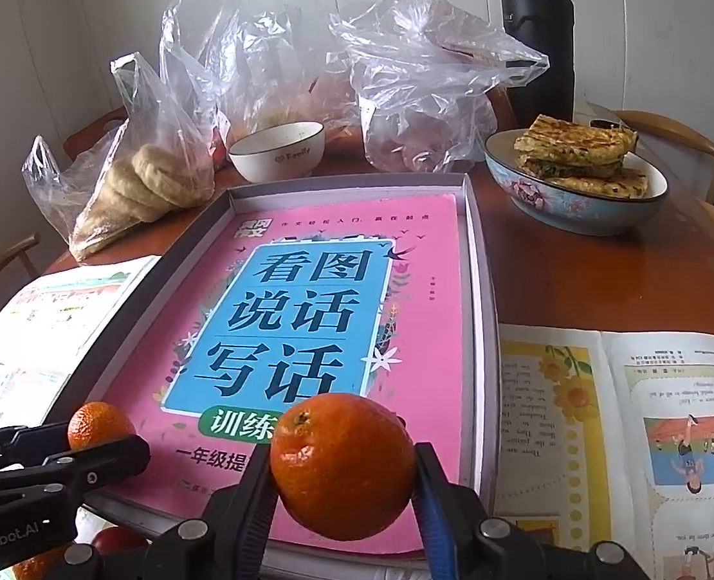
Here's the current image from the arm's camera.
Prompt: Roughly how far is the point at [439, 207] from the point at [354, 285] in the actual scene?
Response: My estimate is 11.6 centimeters.

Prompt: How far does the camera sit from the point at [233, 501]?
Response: Its depth is about 7.8 centimeters.

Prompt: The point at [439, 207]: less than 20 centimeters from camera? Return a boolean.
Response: false

